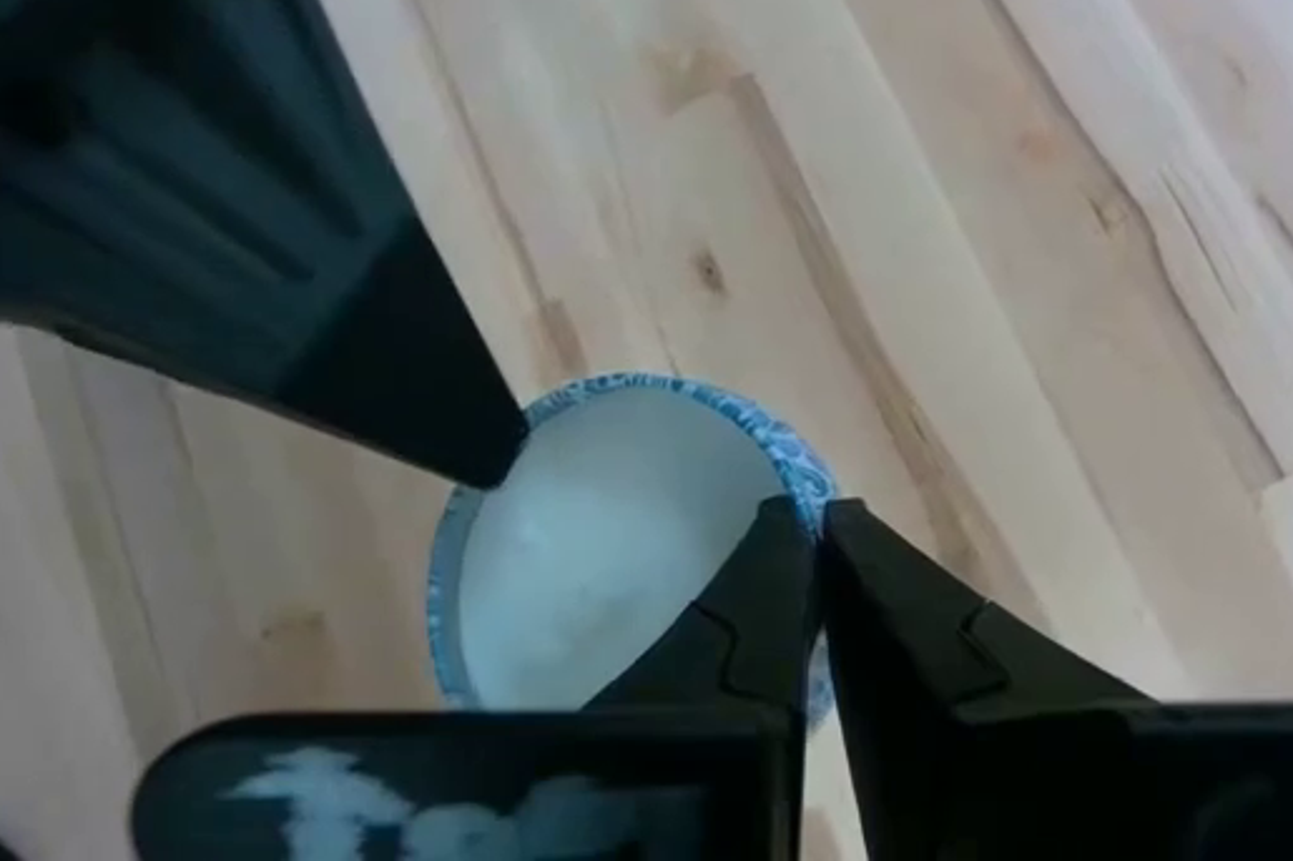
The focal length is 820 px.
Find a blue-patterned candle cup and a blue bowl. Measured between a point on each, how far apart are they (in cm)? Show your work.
Blue-patterned candle cup: pixel (581, 550), depth ≈ 12.3 cm
Blue bowl: pixel (797, 463), depth ≈ 11.3 cm
Offset in the image plane ≈ 3.5 cm
Depth offset = 12.3 - 11.3 = 1.0 cm
Distance = √(offset in the image plane² + depth offset²) = √(3.5² + 1.0²) = 3.6 cm
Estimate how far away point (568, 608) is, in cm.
12.2
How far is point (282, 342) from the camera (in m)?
0.088
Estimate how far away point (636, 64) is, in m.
0.340
